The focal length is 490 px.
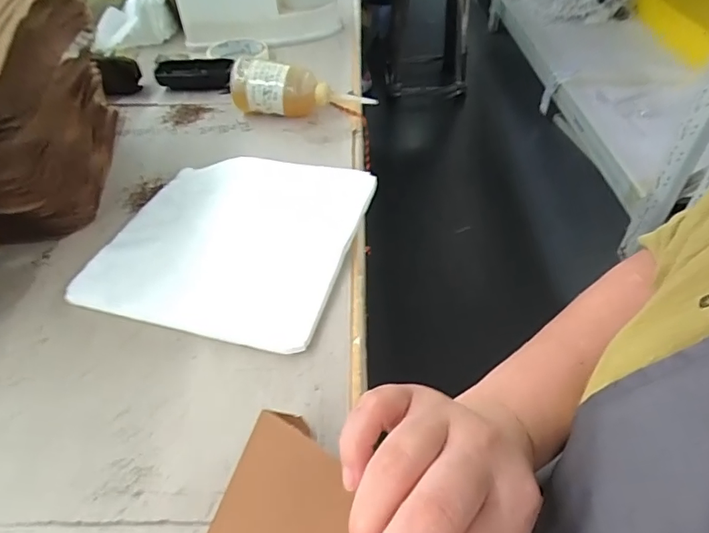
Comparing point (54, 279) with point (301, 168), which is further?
point (301, 168)

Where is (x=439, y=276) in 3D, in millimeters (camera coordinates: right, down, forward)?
(336, 41, 1942)

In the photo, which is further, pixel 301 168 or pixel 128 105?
pixel 128 105

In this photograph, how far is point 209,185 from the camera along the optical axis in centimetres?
51.5

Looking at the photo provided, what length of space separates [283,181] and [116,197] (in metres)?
0.176

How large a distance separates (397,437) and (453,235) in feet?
5.800

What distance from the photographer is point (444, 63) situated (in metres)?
2.696

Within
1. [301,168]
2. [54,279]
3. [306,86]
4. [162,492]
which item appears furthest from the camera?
[306,86]

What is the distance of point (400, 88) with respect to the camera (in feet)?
7.223

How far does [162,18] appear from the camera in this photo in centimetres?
77.5

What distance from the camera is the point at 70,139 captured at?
0.476 metres

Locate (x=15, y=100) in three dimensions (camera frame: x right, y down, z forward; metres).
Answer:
(-0.248, -0.121, 0.361)

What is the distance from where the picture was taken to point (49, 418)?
1.127 ft

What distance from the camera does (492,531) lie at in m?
0.175

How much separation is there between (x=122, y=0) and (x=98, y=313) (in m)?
0.555

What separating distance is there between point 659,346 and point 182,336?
0.316 metres

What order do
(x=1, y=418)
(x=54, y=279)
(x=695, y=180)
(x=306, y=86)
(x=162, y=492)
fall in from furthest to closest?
(x=695, y=180), (x=306, y=86), (x=54, y=279), (x=1, y=418), (x=162, y=492)

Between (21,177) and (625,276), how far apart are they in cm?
47.1

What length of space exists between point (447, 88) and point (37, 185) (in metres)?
2.129

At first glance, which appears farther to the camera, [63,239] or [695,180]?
[695,180]

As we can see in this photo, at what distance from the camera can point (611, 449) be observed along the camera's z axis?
0.206 metres

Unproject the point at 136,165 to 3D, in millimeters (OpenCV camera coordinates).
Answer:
(-244, -114, 553)

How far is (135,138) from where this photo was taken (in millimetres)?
605
